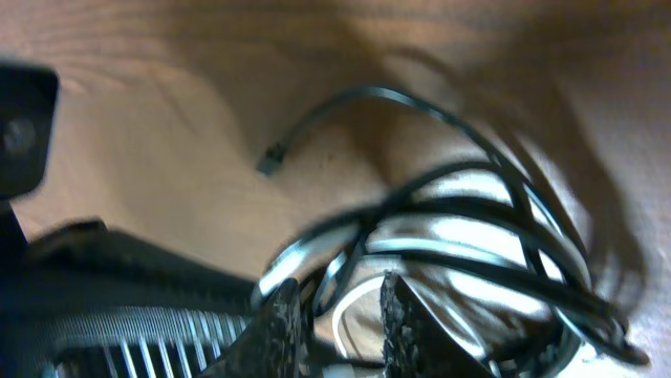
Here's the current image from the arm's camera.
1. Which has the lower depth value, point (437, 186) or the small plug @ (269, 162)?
That's point (437, 186).
